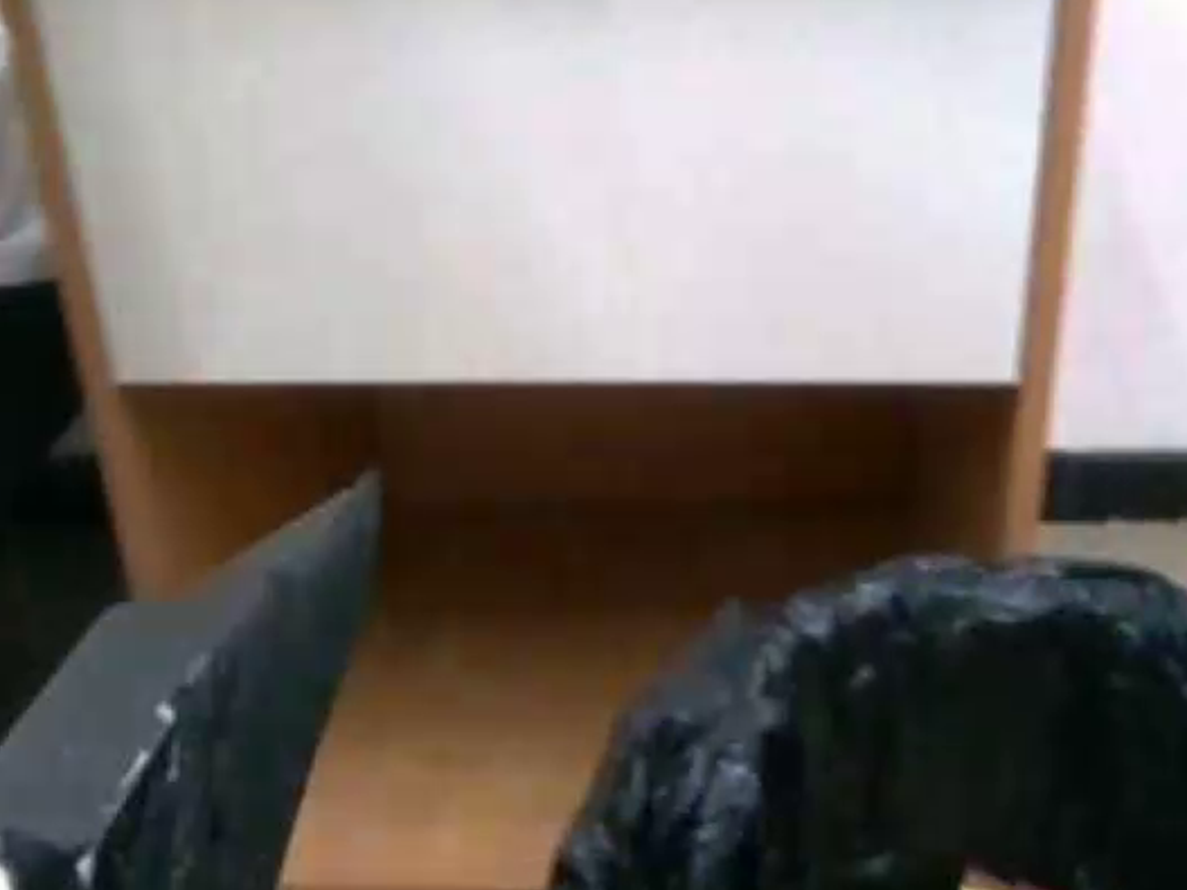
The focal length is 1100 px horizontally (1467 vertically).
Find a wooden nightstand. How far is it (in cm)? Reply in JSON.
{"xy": [573, 156], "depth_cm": 38.8}
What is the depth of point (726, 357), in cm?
42.1
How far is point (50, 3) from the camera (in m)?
0.370
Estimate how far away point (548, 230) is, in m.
0.400
